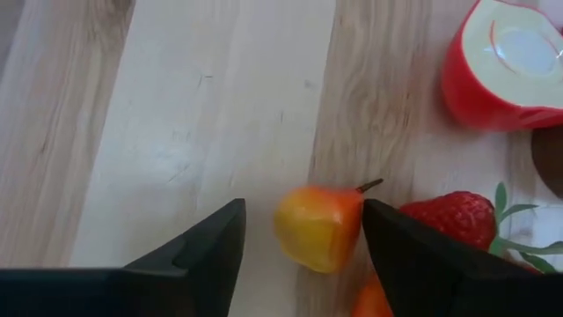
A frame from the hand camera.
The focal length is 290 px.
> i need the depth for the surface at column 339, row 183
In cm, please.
11.9 cm
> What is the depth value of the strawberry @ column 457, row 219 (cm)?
9.7 cm
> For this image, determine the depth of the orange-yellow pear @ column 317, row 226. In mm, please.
94 mm
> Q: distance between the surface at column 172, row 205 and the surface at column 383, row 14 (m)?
0.125 m
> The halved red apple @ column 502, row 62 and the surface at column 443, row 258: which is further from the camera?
the halved red apple @ column 502, row 62
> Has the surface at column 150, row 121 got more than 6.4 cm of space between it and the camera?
yep
